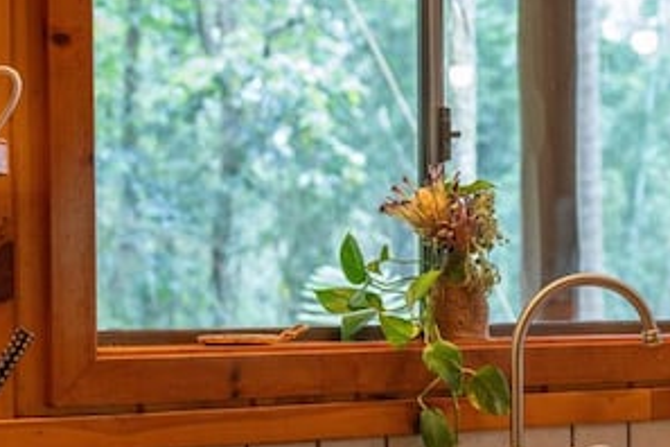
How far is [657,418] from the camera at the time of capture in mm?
2548

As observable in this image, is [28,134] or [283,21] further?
[283,21]

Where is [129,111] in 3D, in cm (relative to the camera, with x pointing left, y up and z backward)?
(42, 23, -344)

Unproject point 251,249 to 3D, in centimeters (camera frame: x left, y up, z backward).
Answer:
(17, -5, -346)

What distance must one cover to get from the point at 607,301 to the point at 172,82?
3.96ft

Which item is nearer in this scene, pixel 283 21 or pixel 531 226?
pixel 531 226

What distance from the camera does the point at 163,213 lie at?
11.0 feet

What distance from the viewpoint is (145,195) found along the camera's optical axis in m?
3.29

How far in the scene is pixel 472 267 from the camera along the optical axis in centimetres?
239

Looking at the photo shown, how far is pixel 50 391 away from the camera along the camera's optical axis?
6.84ft

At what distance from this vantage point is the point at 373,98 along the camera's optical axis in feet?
9.40

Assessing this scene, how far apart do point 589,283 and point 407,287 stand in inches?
10.4

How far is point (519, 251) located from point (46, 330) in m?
0.93

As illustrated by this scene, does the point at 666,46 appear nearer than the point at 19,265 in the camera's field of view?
No

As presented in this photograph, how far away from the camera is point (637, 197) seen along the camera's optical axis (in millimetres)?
2865

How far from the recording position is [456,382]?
7.50 feet

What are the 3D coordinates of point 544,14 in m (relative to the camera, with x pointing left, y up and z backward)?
(-0.35, 0.35, -2.78)

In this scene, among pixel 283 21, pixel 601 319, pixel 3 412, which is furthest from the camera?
pixel 283 21

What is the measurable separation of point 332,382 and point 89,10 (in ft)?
1.96

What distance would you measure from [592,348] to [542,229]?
0.31m

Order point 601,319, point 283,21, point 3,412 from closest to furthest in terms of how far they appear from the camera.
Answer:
point 3,412, point 601,319, point 283,21

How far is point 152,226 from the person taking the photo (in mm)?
3323

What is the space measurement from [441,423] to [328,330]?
0.84 feet
